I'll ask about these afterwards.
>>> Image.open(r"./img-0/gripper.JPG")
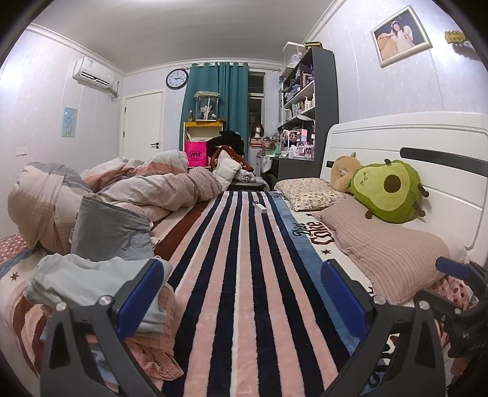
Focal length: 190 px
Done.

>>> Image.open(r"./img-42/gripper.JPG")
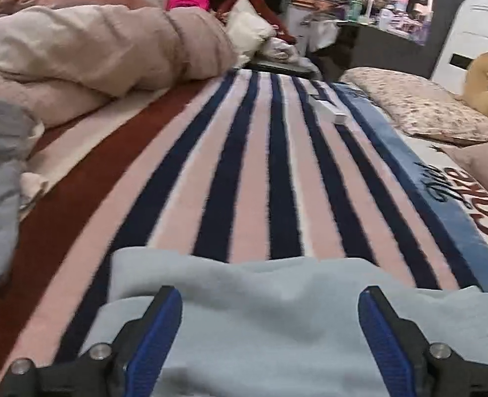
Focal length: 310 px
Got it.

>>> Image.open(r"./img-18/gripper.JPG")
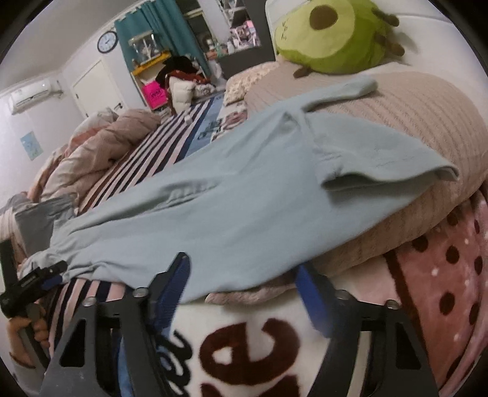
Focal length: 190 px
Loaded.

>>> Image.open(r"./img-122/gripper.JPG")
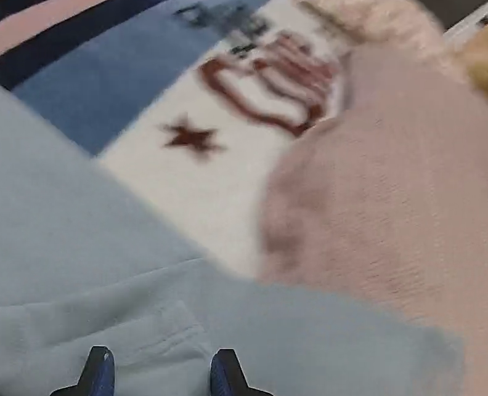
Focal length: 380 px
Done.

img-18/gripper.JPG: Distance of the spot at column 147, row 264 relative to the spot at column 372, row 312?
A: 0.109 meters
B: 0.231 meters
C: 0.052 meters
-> B
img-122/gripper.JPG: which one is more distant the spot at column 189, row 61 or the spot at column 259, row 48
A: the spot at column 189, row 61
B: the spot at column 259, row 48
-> B
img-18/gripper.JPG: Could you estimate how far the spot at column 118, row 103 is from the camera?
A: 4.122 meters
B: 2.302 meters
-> B
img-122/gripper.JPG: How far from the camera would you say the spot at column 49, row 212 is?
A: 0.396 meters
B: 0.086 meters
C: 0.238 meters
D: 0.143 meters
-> D
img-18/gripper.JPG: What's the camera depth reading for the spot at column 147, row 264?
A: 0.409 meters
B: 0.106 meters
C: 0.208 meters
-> C
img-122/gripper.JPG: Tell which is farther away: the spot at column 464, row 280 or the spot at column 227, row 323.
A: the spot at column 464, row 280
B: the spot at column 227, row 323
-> A
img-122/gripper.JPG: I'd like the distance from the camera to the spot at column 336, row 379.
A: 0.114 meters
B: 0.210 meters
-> A
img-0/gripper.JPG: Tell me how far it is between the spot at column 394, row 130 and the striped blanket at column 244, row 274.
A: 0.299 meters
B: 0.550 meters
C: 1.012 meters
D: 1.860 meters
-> C
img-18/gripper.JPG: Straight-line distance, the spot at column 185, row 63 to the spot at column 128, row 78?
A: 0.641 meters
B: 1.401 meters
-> B
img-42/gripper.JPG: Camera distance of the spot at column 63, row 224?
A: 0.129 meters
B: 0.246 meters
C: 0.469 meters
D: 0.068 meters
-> B
